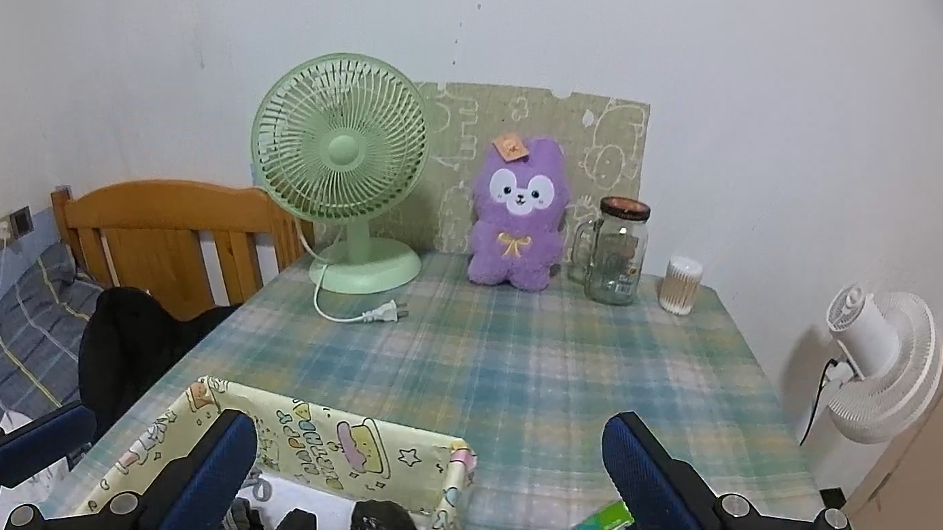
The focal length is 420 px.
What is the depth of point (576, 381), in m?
0.415
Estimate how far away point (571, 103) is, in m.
0.549
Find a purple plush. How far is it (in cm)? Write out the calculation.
Pixel: (517, 243)
Edge pixels: (476, 210), (562, 216)
Size in pixels = √((562 − 476)² + (216 − 210)²) = 86 px
Physical size ≈ 12.3 cm
Distance = focal length × physical size / size in pixels = 420 × 12.3 / 86 = 60.1 cm
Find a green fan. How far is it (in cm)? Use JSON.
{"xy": [338, 133], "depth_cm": 44.2}
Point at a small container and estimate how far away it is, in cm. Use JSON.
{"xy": [610, 265], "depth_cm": 52.6}
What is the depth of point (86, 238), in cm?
91.5
